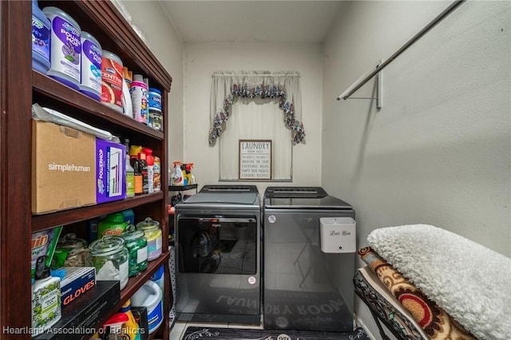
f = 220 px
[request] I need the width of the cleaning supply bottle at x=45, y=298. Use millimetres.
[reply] 82 millimetres
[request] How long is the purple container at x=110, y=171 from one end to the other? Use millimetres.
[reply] 233 millimetres
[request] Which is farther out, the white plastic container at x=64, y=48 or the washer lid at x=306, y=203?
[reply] the washer lid
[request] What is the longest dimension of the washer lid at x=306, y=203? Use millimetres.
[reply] 681 millimetres
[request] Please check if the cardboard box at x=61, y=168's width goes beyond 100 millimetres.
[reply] yes
